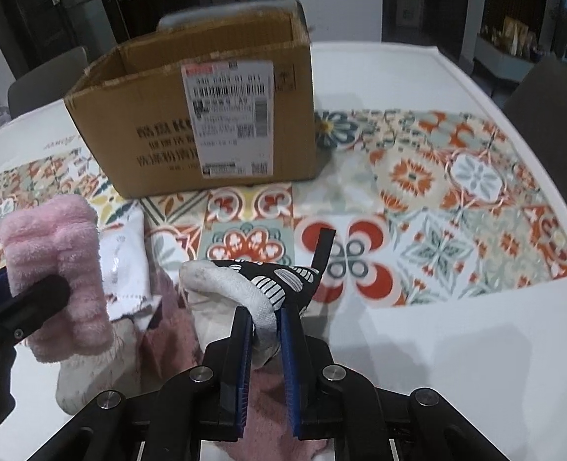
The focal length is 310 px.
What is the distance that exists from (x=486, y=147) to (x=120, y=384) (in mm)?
493

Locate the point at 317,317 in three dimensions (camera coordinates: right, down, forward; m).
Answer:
(0.028, 0.069, 0.238)

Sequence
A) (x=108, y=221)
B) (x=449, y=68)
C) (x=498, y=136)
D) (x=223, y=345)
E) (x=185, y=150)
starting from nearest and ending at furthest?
(x=223, y=345) → (x=185, y=150) → (x=108, y=221) → (x=498, y=136) → (x=449, y=68)

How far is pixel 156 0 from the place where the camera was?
2.40m

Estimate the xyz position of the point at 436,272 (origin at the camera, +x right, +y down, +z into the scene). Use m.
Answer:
(0.139, 0.037, 0.250)

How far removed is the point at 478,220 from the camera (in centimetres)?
27.8

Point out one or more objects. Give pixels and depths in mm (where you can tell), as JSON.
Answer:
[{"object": "white cloth", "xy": [121, 259], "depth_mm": 251}, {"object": "pink towel", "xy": [270, 418], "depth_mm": 182}, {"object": "tablecloth", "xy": [457, 338], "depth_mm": 212}, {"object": "black-and-white patterned mitt", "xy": [260, 279], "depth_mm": 121}, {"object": "pink band", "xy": [62, 259]}]

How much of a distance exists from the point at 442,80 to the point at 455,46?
102.75 inches

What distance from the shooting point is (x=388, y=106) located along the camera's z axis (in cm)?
41.0

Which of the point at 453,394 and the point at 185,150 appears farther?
the point at 185,150

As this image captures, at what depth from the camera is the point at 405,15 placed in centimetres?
260.5

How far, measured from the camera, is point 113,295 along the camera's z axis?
24.8 cm

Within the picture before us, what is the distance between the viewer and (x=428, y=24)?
8.299 ft

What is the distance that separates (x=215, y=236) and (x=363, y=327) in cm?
16.2

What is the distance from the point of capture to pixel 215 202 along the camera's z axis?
0.32 m

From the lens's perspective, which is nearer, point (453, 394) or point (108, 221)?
point (453, 394)

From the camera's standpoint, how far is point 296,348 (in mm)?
89

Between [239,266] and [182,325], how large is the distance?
120 millimetres
